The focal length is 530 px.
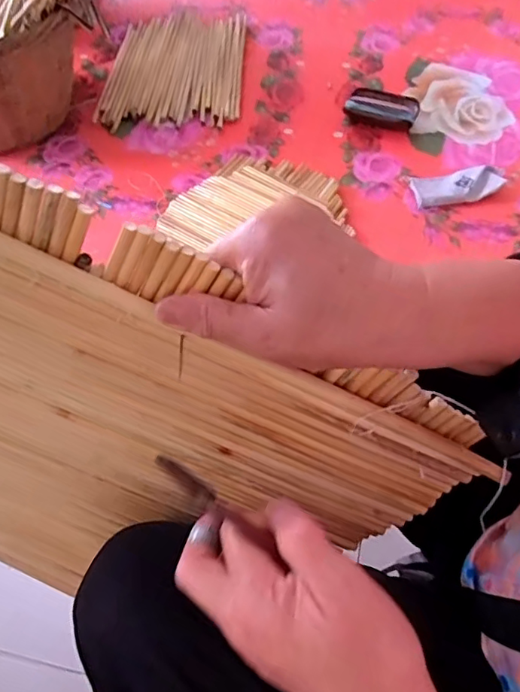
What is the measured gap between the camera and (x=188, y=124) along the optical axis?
1.248m

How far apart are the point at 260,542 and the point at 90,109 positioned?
1285 mm

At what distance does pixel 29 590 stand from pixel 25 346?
538mm

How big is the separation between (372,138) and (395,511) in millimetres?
1006

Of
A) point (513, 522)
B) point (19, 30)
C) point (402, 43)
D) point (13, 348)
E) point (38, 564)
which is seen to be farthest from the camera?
point (402, 43)

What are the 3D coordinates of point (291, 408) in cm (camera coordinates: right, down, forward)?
(1.8, 3.6, 30.7)

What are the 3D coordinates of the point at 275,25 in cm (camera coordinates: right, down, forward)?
(4.1, -84.3, 146.4)

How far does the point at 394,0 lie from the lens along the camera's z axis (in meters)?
1.497

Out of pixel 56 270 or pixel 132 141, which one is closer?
pixel 56 270

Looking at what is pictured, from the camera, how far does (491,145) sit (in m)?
1.150

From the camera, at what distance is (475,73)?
1.282 m

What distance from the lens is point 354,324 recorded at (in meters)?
0.239

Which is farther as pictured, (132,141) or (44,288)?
(132,141)

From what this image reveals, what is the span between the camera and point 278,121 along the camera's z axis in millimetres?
1240

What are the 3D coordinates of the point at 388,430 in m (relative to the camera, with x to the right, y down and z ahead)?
(0.075, 0.050, 0.308)

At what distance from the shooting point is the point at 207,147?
1.189 meters

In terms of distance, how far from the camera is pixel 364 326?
0.240 metres

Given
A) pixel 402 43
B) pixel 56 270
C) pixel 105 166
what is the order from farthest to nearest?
pixel 402 43, pixel 105 166, pixel 56 270

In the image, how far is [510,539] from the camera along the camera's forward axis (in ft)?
1.168

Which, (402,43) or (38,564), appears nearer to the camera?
(38,564)

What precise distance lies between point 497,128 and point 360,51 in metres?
0.417

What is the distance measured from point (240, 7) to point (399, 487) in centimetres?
154.2

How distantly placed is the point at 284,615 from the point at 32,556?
43.6 centimetres
